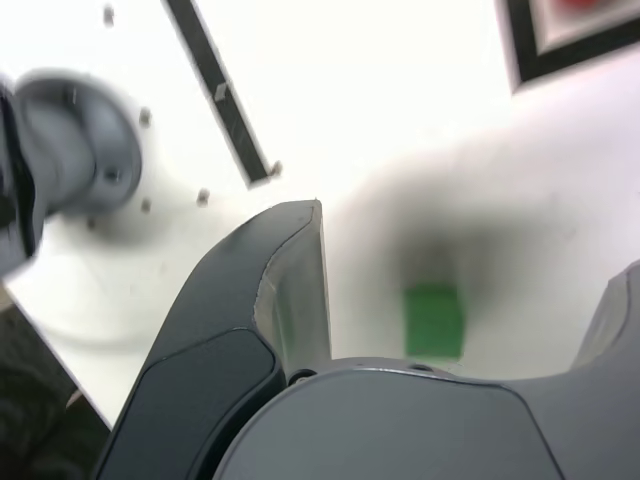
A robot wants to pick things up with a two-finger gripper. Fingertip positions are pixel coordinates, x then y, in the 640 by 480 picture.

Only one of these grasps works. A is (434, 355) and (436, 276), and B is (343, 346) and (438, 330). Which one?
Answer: A

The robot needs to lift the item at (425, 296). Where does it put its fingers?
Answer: [[389, 324], [476, 314]]

